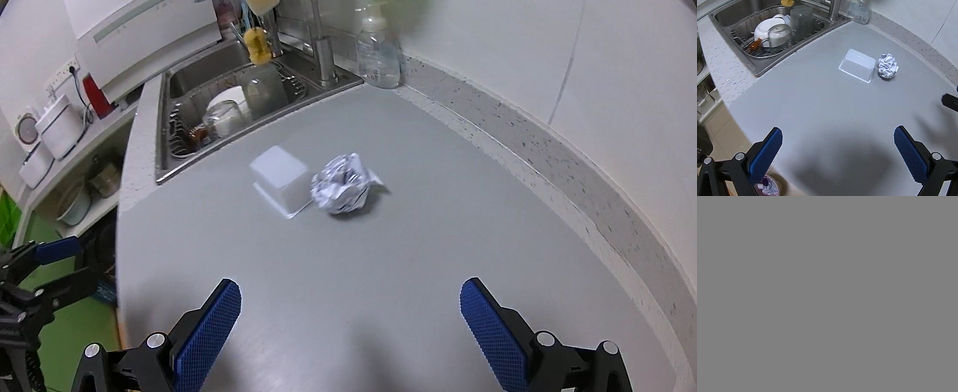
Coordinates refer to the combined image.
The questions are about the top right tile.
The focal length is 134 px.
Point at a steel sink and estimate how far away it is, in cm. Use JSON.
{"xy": [744, 9], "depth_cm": 60.6}
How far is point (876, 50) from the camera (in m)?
0.38
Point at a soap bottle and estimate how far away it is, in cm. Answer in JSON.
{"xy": [858, 7], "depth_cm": 41.2}
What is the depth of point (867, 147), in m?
0.21
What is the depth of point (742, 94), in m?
0.23
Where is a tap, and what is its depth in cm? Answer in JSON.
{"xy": [834, 3], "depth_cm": 39.8}
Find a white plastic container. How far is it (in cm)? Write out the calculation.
Position in the image: (857, 65)
Opposite edges: (844, 58), (873, 72)
Size in pixels = √((873 − 844)² + (72 − 58)²) = 32 px
Actual size ≈ 6.9 cm
Depth = focal length × actual size / size in pixels = 134 × 6.9 / 32 = 28.9 cm
